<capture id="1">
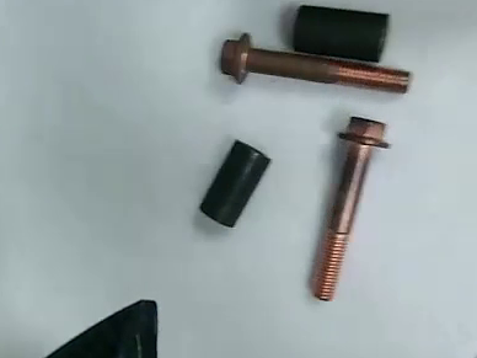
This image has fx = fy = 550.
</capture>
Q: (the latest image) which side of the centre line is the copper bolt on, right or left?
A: right
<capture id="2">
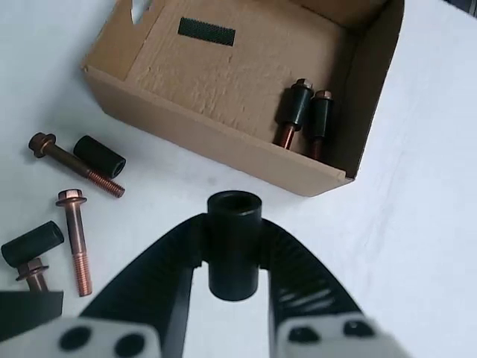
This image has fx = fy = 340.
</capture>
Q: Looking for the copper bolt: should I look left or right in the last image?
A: left
